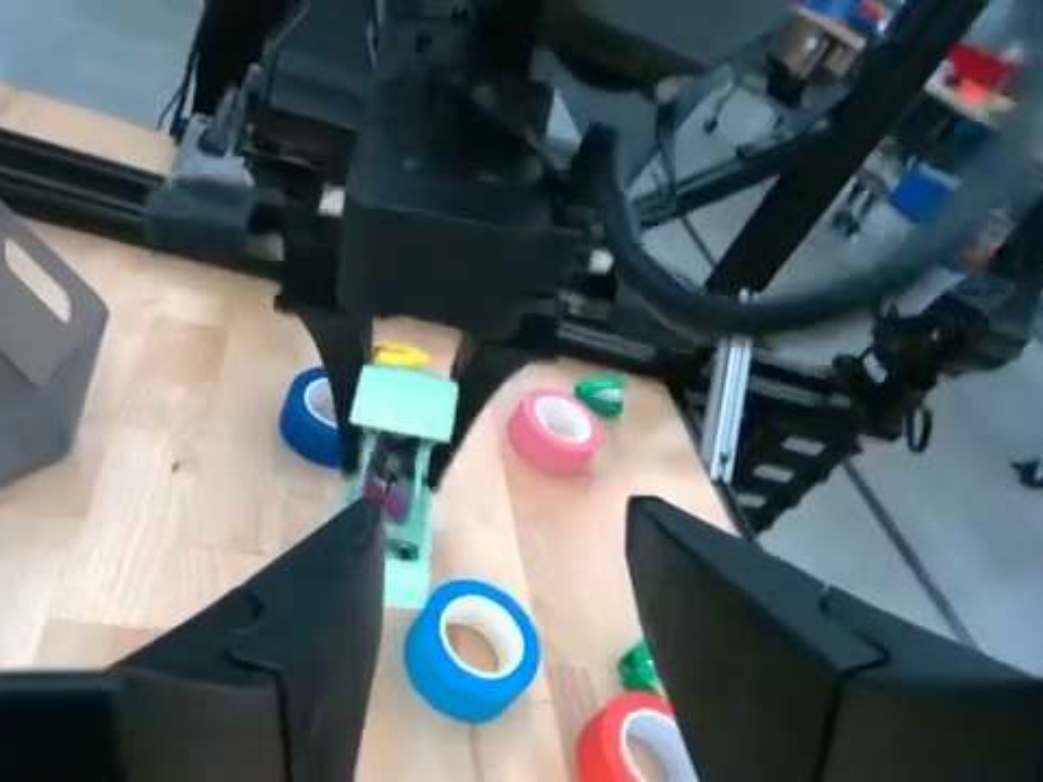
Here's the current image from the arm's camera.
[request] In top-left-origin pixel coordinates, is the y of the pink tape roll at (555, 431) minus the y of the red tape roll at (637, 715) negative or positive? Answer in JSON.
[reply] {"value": "negative"}
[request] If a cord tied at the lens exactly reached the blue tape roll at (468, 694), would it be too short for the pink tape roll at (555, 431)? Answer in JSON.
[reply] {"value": "yes"}
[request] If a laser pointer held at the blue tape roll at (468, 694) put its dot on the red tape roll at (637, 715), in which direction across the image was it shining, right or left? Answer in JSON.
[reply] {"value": "right"}
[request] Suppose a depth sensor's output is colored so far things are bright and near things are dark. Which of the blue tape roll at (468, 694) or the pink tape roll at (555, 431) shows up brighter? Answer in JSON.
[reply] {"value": "the pink tape roll"}
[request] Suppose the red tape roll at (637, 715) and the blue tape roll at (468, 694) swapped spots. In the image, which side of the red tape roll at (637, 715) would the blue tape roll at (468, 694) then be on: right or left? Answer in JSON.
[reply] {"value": "right"}
